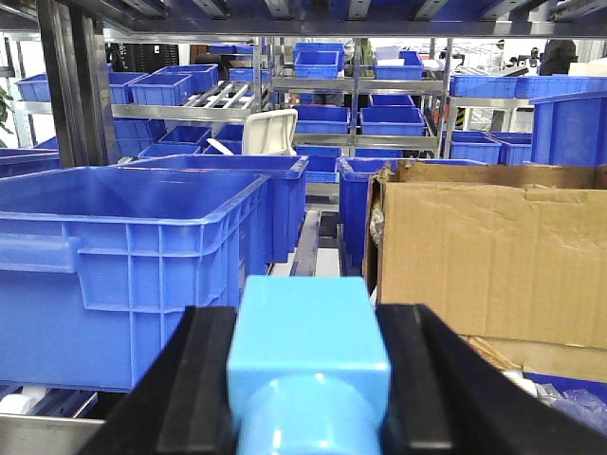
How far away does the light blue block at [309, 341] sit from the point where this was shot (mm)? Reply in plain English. The distance from the camera to the light blue block at [309, 341] is 93 mm.
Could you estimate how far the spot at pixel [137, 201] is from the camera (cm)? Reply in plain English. The camera is separated from the spot at pixel [137, 201] by 79.4 cm.
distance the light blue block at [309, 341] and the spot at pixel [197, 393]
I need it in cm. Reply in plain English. Measured point to point, the light blue block at [309, 341] and the spot at pixel [197, 393] are 2.3 cm apart.
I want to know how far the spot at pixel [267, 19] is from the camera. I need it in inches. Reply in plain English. Looking through the camera, the spot at pixel [267, 19] is about 43.0 in away.
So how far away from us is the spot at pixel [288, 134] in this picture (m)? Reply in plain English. In this image, the depth of the spot at pixel [288, 134] is roughly 2.599 m.
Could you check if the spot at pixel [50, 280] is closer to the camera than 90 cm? Yes.
